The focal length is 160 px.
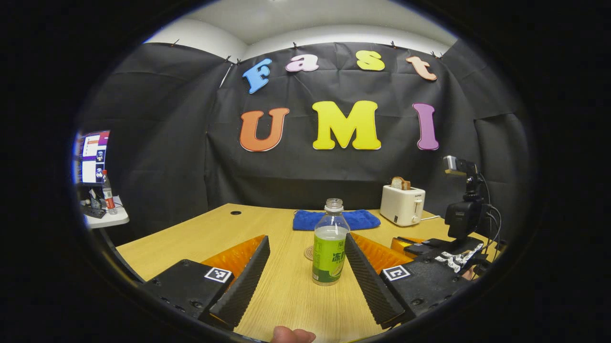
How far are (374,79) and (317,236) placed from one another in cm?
95.0

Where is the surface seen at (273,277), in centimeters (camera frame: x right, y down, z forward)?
(-6.5, 23.8, 24.3)

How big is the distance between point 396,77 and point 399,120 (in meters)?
0.370

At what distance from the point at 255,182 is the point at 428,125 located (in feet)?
3.403

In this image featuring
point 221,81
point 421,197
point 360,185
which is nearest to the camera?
point 421,197

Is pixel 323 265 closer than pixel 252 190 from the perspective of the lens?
Yes

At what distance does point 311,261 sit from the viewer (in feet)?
1.022

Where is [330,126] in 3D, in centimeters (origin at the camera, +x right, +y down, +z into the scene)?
(12.5, -27.2, 70.7)

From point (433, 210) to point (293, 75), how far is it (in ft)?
4.093

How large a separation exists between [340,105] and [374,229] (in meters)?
0.675

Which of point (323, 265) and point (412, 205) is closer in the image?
point (323, 265)

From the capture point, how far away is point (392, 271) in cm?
6.2

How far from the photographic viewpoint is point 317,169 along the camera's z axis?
0.718m

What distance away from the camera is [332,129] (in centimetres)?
70.6

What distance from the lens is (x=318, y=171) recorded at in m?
0.716

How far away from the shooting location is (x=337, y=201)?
224 millimetres

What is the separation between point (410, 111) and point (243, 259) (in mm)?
956

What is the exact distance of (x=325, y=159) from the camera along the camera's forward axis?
0.712 metres

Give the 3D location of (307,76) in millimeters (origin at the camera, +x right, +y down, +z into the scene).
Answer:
(15, -684, 748)

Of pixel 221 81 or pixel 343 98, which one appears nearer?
pixel 343 98

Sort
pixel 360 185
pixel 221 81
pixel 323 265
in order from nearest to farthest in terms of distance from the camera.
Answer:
pixel 323 265
pixel 360 185
pixel 221 81

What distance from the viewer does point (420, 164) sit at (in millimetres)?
639

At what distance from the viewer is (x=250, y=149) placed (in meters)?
0.793
